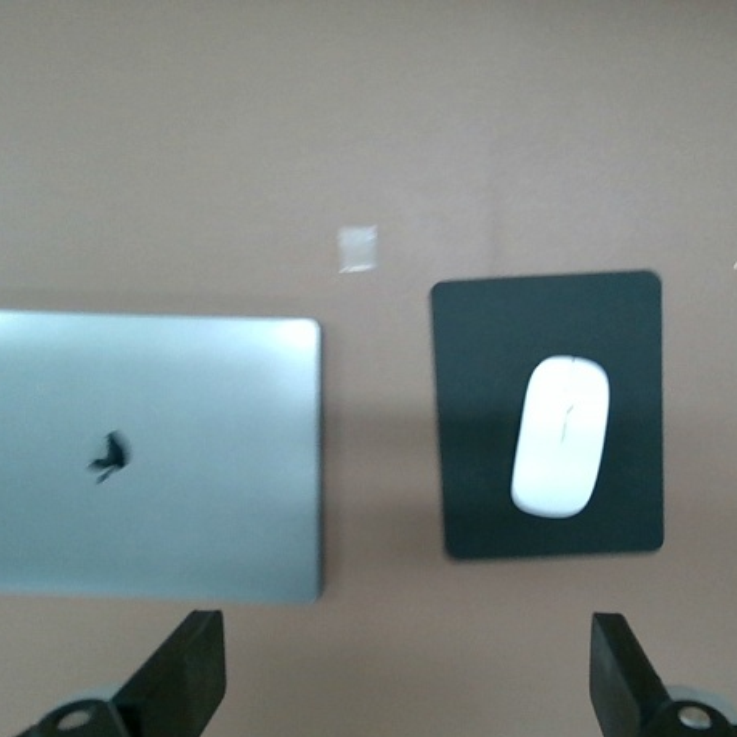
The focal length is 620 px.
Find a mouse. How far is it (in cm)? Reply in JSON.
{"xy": [559, 450], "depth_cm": 45.2}
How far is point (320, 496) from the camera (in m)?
0.457
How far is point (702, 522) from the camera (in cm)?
46.0
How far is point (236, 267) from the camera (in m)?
0.442
